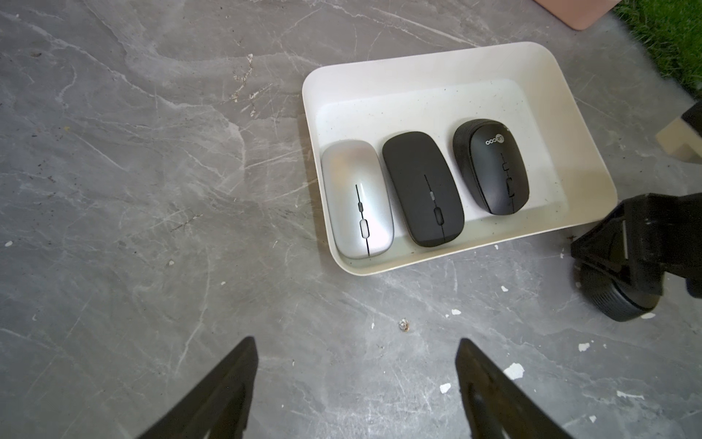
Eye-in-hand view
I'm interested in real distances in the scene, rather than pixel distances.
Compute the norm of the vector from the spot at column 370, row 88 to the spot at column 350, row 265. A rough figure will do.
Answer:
18 cm
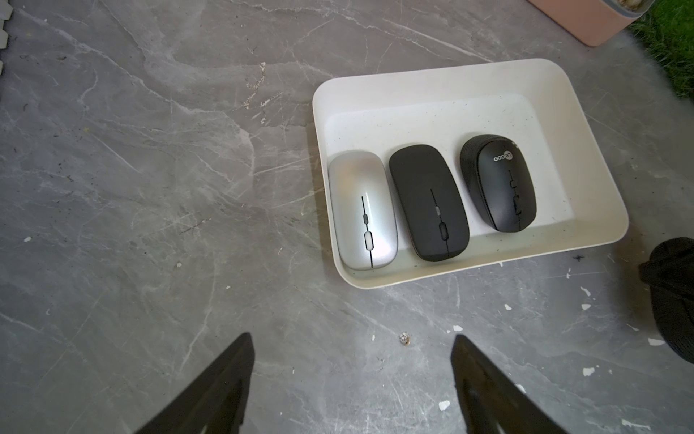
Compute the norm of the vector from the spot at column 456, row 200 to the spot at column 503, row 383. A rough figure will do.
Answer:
18 cm
